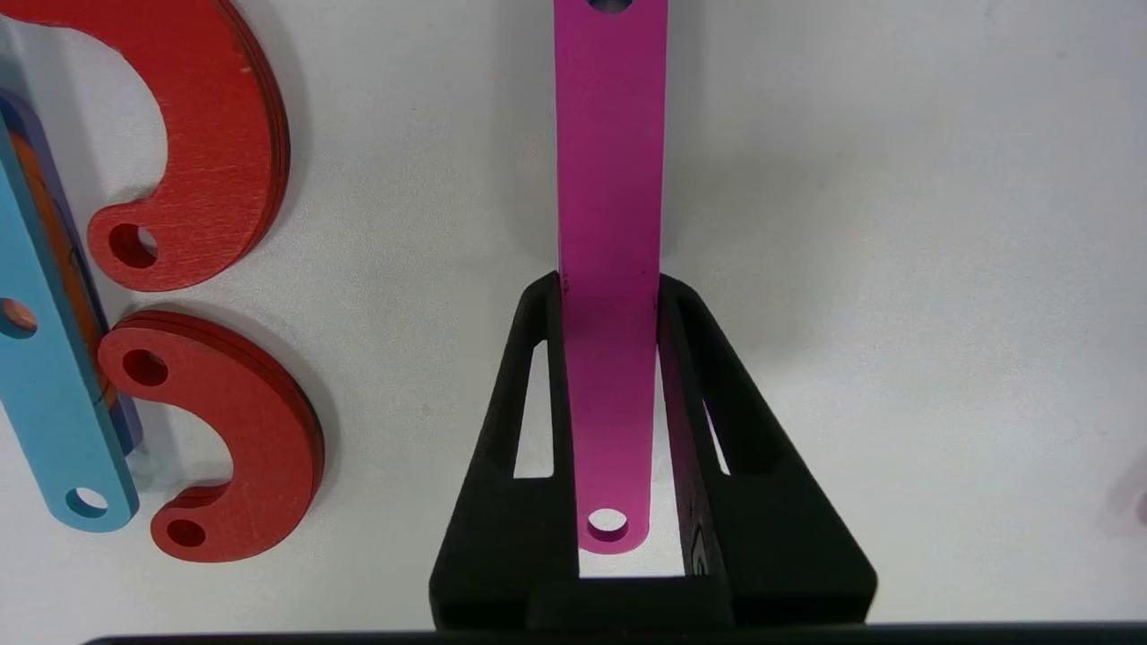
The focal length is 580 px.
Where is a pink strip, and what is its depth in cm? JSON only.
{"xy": [609, 179], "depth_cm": 10.3}
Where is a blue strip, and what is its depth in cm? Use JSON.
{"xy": [45, 385], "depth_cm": 12.8}
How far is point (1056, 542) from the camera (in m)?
0.165
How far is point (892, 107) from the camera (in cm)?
11.7
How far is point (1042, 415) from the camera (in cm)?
14.7
